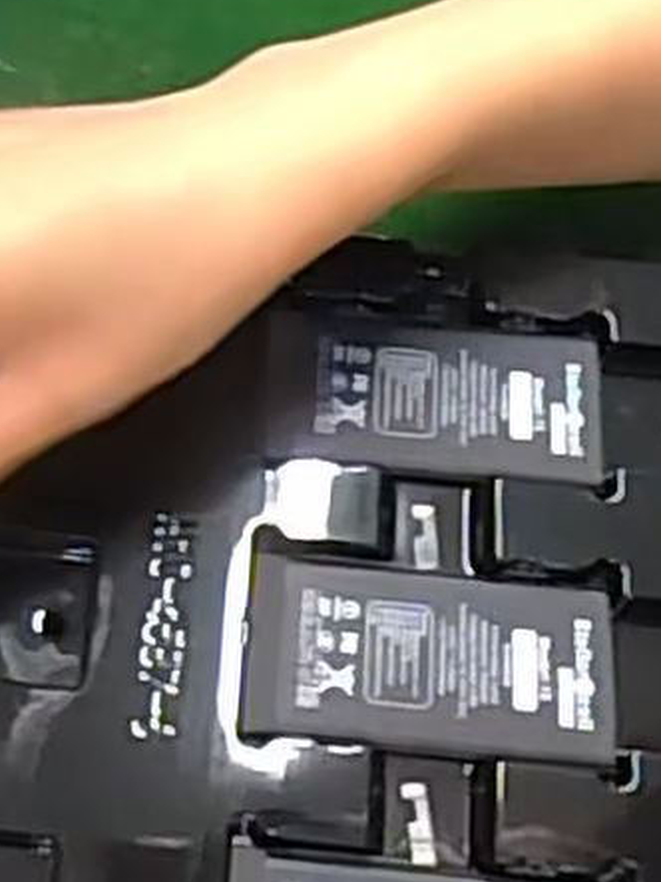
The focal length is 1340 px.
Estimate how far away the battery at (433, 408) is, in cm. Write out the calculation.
Edge pixels: (264, 376), (600, 409)
Physical span ≈ 8.9 cm
Apparent span = √((600 − 264)² + (409 − 376)²) = 338 px
Depth = focal length × physical span / apparent span = 1340 × 8.9 / 338 = 35.3 cm
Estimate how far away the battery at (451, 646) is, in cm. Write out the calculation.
Edge pixels: (245, 644), (615, 677)
Physical span ≈ 8.9 cm
Apparent span = √((615 − 245)² + (677 − 644)²) = 371 px
Depth = focal length × physical span / apparent span = 1340 × 8.9 / 371 = 32.1 cm
